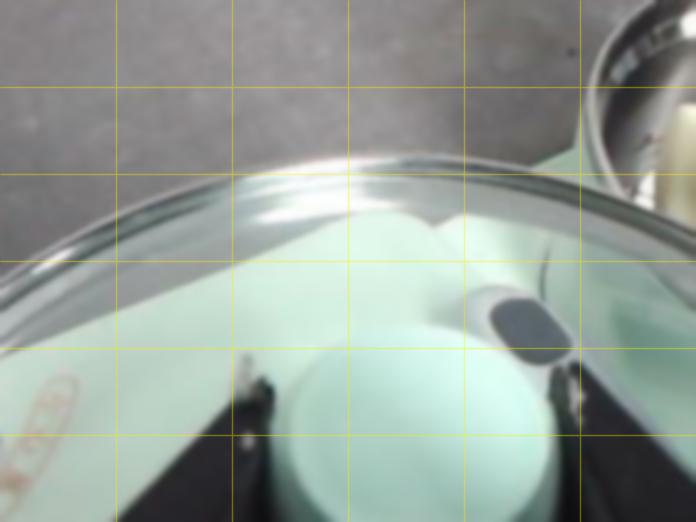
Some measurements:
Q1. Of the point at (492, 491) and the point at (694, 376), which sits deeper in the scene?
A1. The point at (694, 376).

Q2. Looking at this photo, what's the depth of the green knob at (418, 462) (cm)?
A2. ~10.8 cm.

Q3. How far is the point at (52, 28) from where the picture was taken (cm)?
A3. ~53.7 cm.

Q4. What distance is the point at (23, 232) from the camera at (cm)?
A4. ~46.4 cm.

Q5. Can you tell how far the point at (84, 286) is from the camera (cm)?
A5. ~20.6 cm.

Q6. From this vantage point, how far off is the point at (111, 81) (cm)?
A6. ~51.5 cm.

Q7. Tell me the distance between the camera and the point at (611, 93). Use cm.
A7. ~33.9 cm.

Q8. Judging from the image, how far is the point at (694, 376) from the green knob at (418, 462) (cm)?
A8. ~21.2 cm.

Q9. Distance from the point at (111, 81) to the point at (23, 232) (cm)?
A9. ~9.1 cm.

